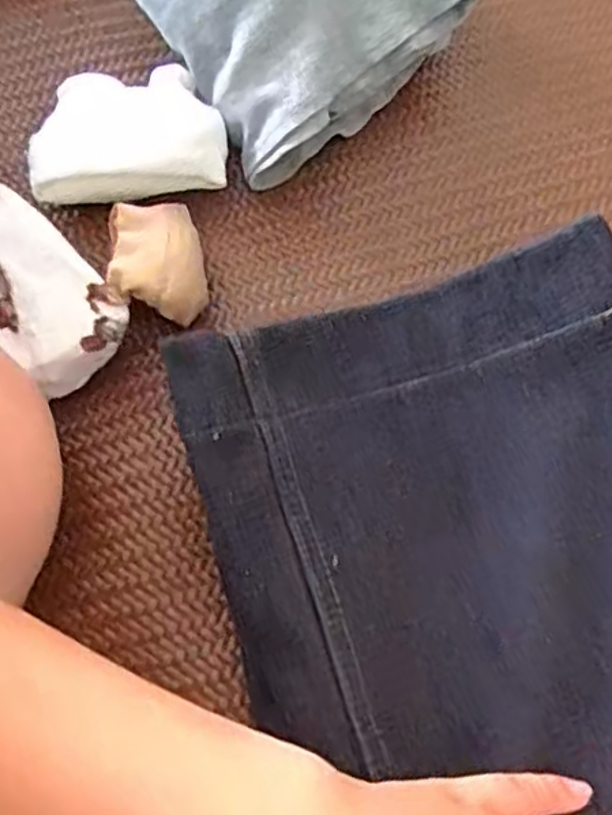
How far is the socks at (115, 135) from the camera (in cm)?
41.2
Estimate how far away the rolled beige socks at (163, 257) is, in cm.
38.7
